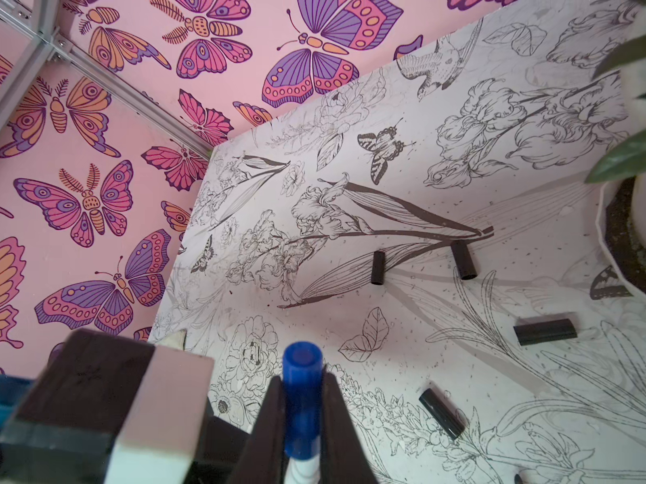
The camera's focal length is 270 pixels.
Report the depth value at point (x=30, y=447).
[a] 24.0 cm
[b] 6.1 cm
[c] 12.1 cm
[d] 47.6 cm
[b] 6.1 cm
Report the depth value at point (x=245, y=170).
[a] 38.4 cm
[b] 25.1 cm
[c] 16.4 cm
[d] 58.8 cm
[d] 58.8 cm
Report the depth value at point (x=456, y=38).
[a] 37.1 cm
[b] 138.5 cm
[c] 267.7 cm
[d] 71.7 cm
[a] 37.1 cm
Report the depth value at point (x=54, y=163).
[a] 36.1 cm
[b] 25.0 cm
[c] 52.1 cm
[c] 52.1 cm
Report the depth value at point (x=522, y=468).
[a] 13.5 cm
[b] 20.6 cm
[b] 20.6 cm
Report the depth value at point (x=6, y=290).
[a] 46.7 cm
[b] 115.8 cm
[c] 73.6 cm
[a] 46.7 cm
